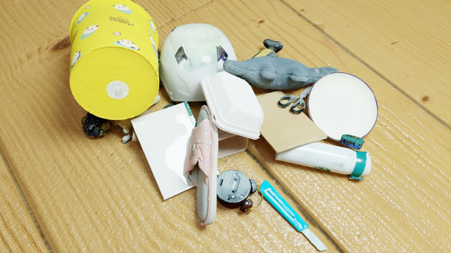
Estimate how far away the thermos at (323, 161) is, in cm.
79.4
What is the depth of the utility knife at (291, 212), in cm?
74.2
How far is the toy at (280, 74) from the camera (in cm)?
88.6
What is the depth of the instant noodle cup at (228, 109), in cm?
76.5
